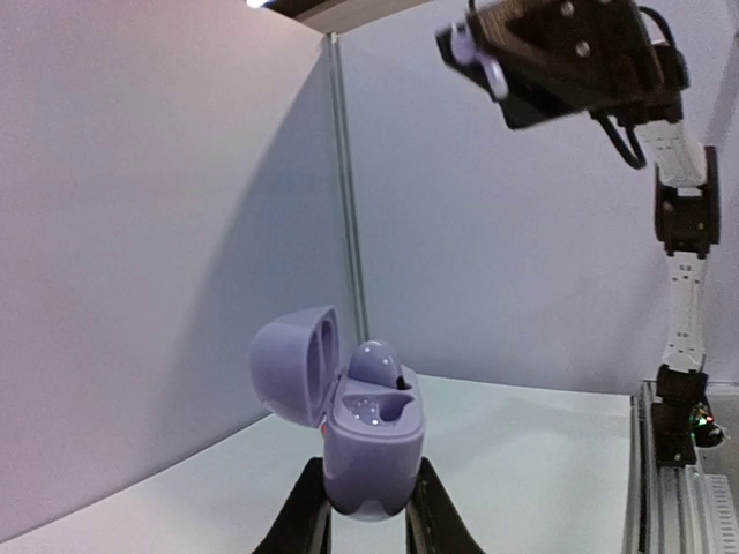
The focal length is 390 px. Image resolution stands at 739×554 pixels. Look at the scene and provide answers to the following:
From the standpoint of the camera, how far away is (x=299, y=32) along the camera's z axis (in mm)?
878

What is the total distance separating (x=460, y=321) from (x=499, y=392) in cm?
20.7

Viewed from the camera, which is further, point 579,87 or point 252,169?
point 252,169

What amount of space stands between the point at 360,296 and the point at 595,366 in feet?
2.076

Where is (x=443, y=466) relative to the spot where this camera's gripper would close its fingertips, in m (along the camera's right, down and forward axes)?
(0.124, 0.260, 0.477)

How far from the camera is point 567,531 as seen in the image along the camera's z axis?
14.77 inches

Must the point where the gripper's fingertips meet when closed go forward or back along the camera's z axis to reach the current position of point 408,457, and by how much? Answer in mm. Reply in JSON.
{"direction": "back", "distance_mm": 24}

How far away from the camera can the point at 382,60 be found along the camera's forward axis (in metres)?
0.928

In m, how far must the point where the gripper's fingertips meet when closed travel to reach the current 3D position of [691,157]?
0.477

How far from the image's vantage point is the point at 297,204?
35.41 inches

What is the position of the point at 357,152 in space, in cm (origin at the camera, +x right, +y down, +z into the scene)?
(-2.4, -31.7, 102.1)

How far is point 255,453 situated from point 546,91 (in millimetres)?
704

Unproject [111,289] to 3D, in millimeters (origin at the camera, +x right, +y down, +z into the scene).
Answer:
(-406, 28, 538)

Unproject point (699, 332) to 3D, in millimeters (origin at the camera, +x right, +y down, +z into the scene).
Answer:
(489, 90, 432)

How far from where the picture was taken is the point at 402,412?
75 mm

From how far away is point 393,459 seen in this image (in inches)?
2.65

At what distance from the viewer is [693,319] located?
420mm

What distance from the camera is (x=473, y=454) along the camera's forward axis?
59.1 cm

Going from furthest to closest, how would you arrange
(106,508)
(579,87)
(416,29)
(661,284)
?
(416,29) > (661,284) > (106,508) > (579,87)

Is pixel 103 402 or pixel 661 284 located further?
pixel 661 284

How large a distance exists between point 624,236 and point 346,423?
2.690 feet

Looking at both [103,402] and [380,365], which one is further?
[103,402]

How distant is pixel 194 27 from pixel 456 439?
3.044ft

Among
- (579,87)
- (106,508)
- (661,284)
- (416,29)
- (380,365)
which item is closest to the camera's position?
(380,365)

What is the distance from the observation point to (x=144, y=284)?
59.0cm

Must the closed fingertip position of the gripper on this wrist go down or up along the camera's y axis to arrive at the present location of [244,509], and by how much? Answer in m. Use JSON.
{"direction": "down", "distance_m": 0.300}

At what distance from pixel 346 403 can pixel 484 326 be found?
87.7 cm
